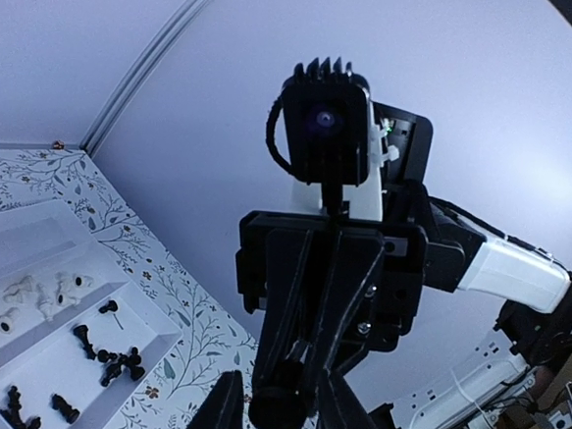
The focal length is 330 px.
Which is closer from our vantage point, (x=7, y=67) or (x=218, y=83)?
(x=7, y=67)

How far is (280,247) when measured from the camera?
14.7cm

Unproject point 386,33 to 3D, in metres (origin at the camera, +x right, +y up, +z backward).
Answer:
(0.181, 0.324, -0.525)

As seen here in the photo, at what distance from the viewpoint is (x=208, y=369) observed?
0.442m

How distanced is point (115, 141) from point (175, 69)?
205 millimetres

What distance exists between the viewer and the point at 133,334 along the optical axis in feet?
1.261

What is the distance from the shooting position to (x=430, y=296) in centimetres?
57.0

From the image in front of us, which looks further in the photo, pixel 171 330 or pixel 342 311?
pixel 171 330

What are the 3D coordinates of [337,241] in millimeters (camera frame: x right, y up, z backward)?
(23, -12, -150)

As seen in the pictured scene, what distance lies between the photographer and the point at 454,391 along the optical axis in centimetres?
35.9

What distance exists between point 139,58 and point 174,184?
275 millimetres

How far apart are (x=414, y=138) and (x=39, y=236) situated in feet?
1.491

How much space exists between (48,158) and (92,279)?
0.889ft

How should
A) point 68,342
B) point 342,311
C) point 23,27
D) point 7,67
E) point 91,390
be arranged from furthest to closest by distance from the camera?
point 7,67, point 23,27, point 68,342, point 91,390, point 342,311

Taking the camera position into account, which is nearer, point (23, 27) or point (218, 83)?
point (23, 27)

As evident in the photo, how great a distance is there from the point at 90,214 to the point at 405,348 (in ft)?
2.054

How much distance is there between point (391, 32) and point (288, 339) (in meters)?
0.583

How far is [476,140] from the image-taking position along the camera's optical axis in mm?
517

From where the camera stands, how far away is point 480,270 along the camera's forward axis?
0.258 m

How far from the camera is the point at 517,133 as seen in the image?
497 mm

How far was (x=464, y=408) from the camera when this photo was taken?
0.354 meters

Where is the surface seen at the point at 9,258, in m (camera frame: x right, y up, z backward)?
(-0.331, -0.053, -0.303)

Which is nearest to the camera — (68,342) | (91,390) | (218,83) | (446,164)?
(91,390)
